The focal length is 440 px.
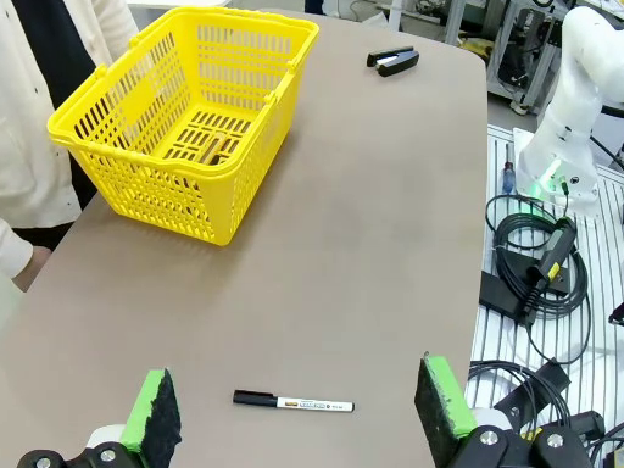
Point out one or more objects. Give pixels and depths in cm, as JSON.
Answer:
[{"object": "basket", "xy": [187, 120], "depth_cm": 74.2}]

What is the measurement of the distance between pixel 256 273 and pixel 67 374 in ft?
0.92

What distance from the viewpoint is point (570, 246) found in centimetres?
77.6

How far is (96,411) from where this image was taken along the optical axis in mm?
448

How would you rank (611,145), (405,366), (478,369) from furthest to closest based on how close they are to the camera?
(611,145) → (478,369) → (405,366)

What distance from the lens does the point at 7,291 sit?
144.7 centimetres

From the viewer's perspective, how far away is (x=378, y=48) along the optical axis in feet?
3.12

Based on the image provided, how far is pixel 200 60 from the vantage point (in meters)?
0.71

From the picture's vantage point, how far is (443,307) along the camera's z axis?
0.57 metres

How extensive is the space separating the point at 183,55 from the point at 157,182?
32.0cm

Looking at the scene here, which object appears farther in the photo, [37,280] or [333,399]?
[37,280]

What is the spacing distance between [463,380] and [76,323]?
50.2 centimetres

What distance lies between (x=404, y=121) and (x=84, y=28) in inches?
22.81

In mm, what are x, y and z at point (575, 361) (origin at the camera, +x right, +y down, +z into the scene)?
(479, 225, 674)

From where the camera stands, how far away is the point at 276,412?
1.546 ft

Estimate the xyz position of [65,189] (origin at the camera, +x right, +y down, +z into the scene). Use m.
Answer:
(-0.417, -0.077, 0.664)

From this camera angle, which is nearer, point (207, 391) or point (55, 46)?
point (207, 391)

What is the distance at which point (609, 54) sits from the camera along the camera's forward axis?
60.5 cm
